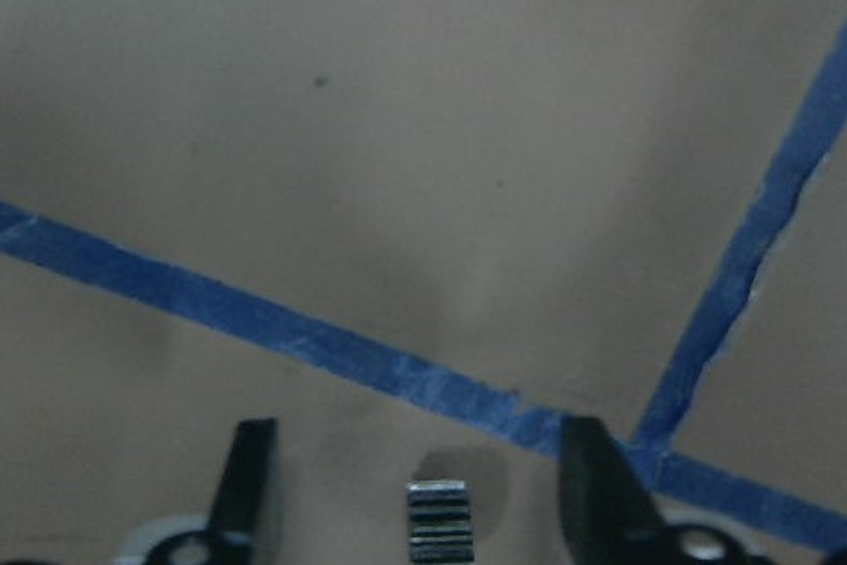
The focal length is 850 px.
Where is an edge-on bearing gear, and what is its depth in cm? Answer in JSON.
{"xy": [439, 538], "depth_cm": 18.1}
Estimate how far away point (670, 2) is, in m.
0.163
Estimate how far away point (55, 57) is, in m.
0.164
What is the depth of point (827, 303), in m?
0.175
